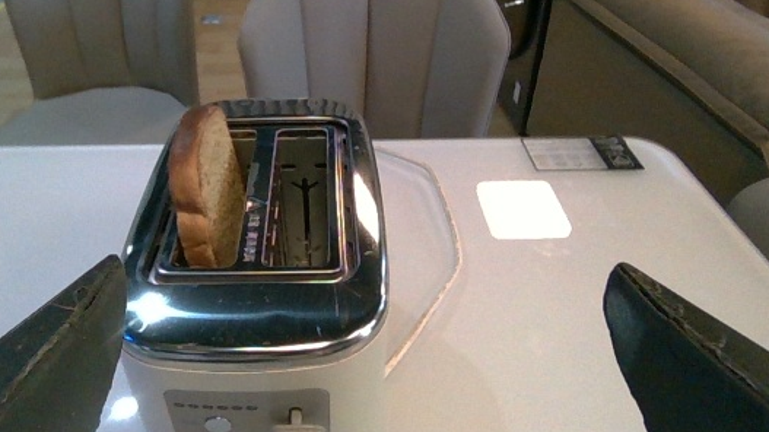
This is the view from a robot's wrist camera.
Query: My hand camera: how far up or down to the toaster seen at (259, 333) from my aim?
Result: 5.8 inches down.
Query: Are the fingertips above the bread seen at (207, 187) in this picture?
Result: No.
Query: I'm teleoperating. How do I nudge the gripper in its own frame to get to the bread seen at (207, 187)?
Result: Shift 2.9 inches left, 4.9 inches down and 8.4 inches forward.
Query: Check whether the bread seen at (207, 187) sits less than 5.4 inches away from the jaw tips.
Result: no
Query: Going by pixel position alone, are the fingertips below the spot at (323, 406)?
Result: No.
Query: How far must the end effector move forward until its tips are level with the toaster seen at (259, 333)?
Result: I'd say 4.8 inches.
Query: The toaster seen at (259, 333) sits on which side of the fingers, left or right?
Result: Left!
